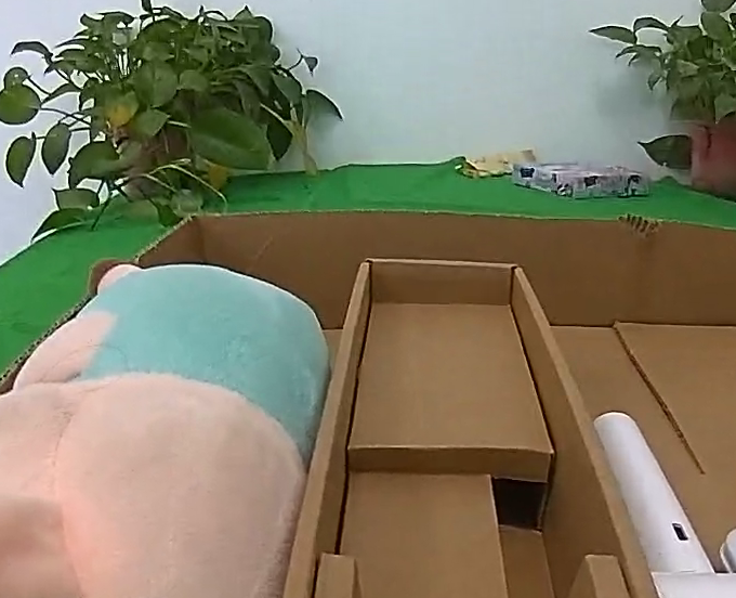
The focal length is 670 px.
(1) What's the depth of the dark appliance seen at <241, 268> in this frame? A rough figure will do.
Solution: This photo doesn't show any dark appliance.
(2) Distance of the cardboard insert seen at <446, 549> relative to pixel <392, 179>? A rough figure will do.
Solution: 87cm or so.
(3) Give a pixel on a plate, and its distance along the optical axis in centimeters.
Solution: The camera can't see the plate from here.
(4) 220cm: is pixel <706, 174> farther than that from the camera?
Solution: No.
